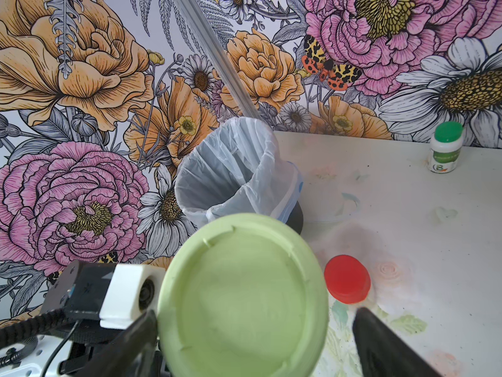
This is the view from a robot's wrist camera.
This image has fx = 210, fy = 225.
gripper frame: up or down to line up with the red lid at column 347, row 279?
Down
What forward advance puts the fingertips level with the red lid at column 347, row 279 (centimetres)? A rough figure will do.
19 cm
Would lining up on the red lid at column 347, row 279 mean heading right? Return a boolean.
True
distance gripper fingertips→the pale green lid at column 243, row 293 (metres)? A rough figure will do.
0.01 m
